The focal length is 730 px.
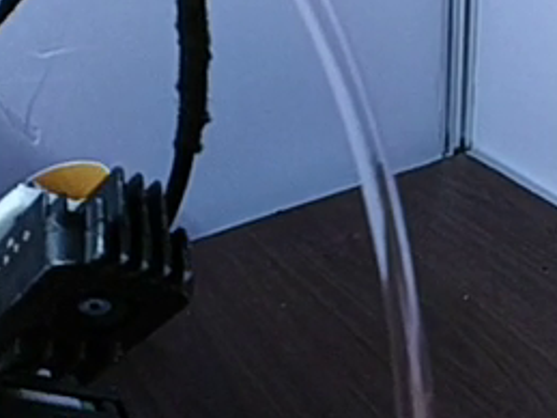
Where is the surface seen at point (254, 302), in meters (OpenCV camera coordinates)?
(-0.022, 0.084, 0.656)

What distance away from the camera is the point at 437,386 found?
1.769 feet

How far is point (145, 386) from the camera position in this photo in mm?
574

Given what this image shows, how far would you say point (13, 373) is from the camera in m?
0.182

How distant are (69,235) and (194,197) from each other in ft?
2.144

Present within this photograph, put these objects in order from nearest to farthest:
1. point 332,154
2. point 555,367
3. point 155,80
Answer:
point 555,367, point 155,80, point 332,154

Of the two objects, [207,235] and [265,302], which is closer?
[265,302]

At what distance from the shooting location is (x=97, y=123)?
2.388 ft

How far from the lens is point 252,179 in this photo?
32.11 inches

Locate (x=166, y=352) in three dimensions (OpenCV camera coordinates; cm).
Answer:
(-9.6, 11.9, 60.8)

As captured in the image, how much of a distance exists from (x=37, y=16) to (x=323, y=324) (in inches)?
15.37

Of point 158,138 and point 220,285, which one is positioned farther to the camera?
point 158,138

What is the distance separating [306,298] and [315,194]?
0.761 feet

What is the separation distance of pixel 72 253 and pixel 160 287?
2.1 centimetres

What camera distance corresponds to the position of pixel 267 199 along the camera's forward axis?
32.57 inches

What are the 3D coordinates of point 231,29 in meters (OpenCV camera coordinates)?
(-0.052, -0.186, 0.748)

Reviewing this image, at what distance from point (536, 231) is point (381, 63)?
0.276 meters

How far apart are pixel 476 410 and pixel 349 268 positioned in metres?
0.216

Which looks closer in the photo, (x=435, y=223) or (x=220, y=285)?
(x=220, y=285)

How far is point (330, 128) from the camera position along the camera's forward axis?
0.849 m

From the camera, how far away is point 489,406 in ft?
1.691

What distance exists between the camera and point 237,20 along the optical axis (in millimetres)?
747

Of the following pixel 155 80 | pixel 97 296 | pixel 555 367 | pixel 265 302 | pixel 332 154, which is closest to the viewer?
pixel 97 296
